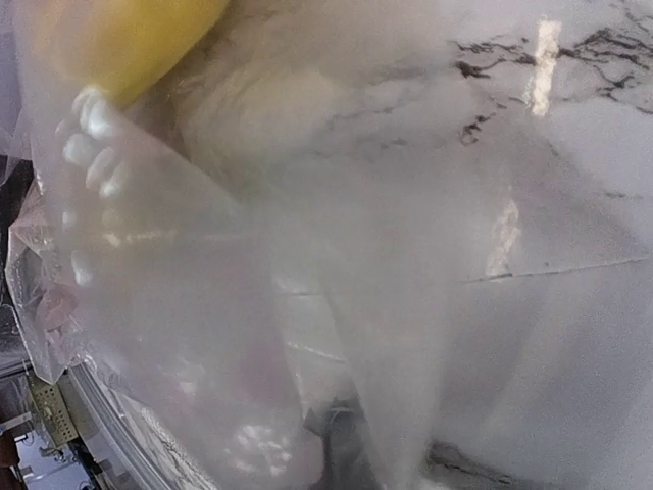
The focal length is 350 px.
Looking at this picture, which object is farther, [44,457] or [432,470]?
[44,457]

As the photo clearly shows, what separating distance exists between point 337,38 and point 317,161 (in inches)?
1.25

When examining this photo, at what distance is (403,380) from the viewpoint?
0.270 feet

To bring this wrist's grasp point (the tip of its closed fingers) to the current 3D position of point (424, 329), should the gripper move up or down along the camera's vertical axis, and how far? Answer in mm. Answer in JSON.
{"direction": "up", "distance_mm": 32}

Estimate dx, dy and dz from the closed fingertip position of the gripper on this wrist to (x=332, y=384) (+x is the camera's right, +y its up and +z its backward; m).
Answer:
(0.003, 0.010, -0.003)

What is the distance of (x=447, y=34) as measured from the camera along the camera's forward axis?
0.061m

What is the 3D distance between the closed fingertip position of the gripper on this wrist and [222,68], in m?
0.113

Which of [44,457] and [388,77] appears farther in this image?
[44,457]

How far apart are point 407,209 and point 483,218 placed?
0.017 metres

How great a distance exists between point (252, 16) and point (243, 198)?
5.7cm

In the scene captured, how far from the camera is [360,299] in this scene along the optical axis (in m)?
0.086

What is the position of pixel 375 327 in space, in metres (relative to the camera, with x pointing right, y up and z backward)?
(0.014, -0.021, -0.085)

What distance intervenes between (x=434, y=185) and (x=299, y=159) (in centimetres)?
3.7

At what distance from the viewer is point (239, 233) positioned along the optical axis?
109 millimetres

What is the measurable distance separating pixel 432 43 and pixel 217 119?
7.2 cm

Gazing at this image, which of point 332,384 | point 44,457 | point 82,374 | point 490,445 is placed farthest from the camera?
point 44,457

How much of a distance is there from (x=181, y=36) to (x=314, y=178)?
64 millimetres

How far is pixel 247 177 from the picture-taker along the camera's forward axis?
0.103m

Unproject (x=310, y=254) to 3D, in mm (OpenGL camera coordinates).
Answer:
(-2, -3, -93)

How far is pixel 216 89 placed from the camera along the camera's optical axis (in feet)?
0.346

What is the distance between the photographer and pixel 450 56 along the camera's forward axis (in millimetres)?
62

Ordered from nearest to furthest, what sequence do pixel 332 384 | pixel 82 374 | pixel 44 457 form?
pixel 332 384, pixel 82 374, pixel 44 457

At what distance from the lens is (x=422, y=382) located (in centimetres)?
7.9

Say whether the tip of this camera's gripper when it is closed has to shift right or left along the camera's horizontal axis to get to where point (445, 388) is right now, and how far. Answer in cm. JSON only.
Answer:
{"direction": "right", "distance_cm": 2.9}

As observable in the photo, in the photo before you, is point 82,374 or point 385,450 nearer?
point 385,450

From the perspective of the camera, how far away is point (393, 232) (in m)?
0.078

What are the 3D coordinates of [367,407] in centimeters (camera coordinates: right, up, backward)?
(1.4, -4.6, -9.0)
